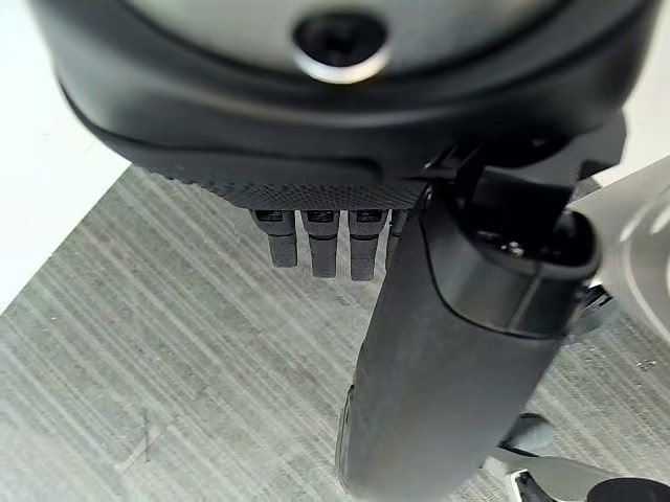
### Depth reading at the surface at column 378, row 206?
88 mm

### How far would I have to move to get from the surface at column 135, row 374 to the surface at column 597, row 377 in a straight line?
818 mm

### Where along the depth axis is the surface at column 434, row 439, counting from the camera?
77 mm

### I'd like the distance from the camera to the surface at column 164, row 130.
63 mm

